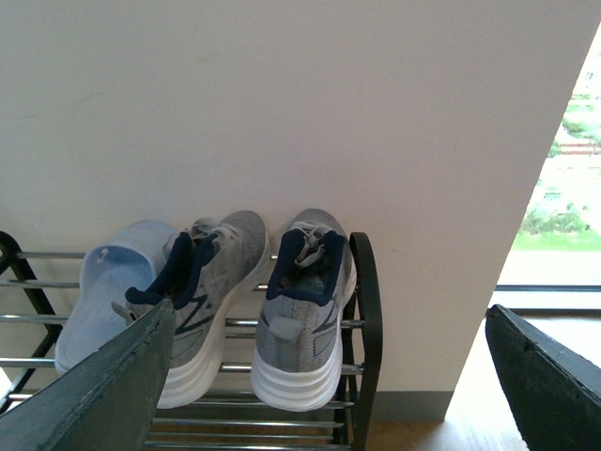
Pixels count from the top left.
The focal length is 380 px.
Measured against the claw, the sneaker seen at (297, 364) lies left.
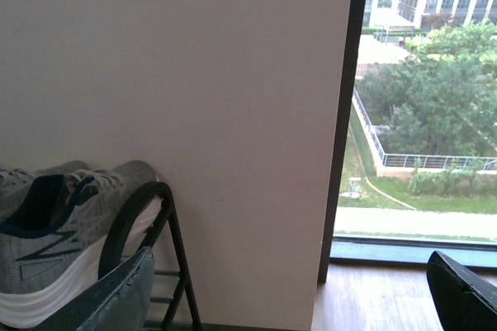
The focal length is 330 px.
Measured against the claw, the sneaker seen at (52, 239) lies left.
